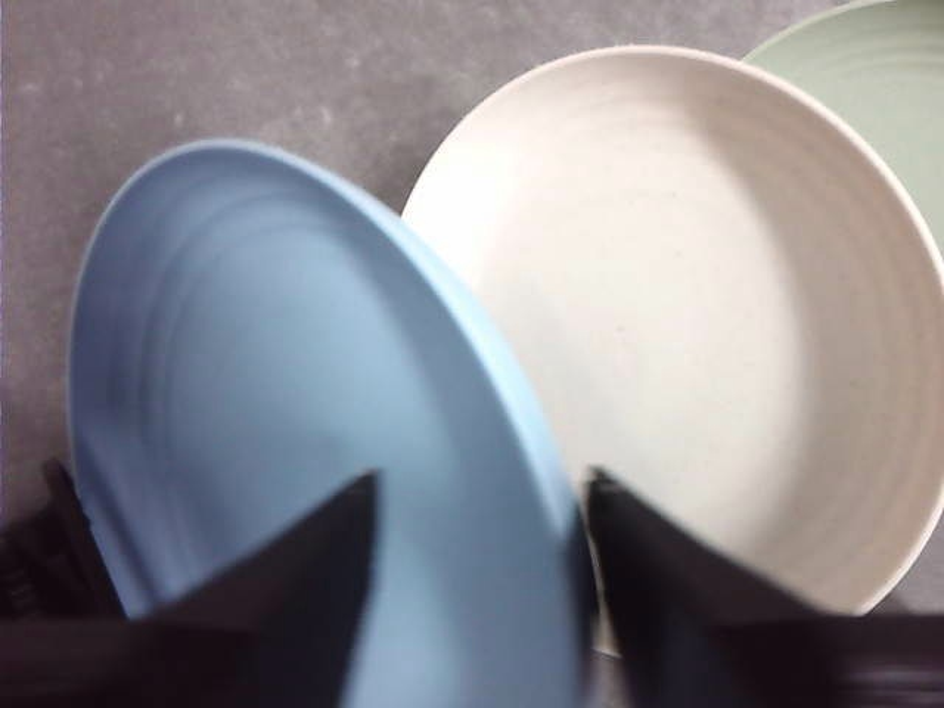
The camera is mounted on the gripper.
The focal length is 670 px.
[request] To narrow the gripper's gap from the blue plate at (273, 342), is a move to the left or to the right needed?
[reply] left
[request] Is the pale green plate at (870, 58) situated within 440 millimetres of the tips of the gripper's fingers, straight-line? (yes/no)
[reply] yes
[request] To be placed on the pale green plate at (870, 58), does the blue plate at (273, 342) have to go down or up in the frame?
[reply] up
